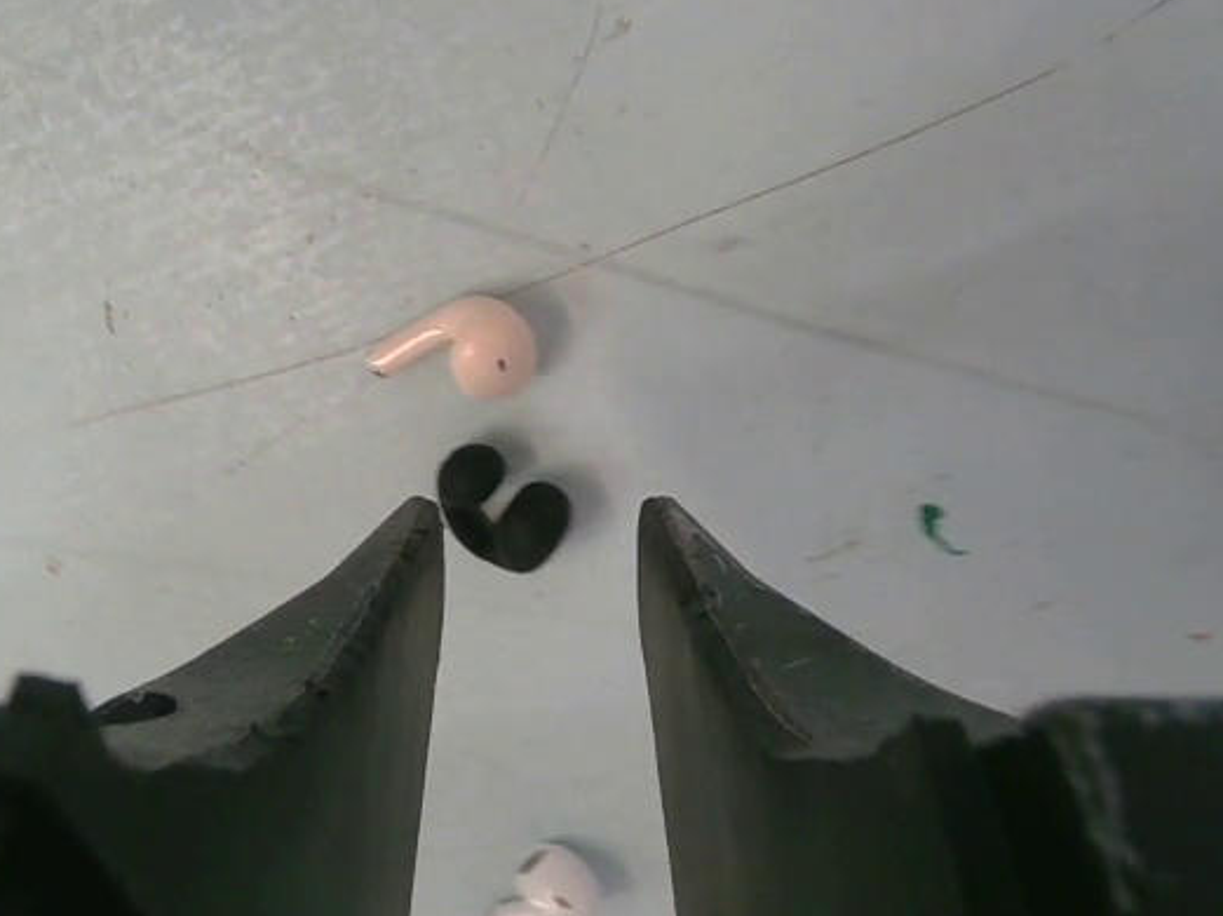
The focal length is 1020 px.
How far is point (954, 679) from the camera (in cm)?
19.2
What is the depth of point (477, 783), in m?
0.223
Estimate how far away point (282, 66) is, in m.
0.172
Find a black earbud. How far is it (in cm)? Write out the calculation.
Pixel: (512, 541)
Endpoints: (437, 473), (558, 545)
Size in the image = √((558 - 437)² + (545 - 473)²) = 141 px
Physical size ≈ 2.6 cm
Distance from the camera = focal length · physical size / size in the image = 1020 · 2.6 / 141 = 18.8 cm
